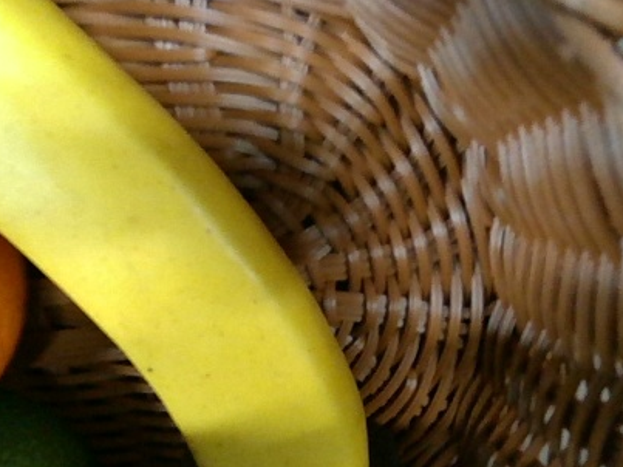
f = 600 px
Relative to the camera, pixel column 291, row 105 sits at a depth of 14 cm.
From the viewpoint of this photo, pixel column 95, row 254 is 10 cm away.
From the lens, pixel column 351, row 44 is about 13 cm away.
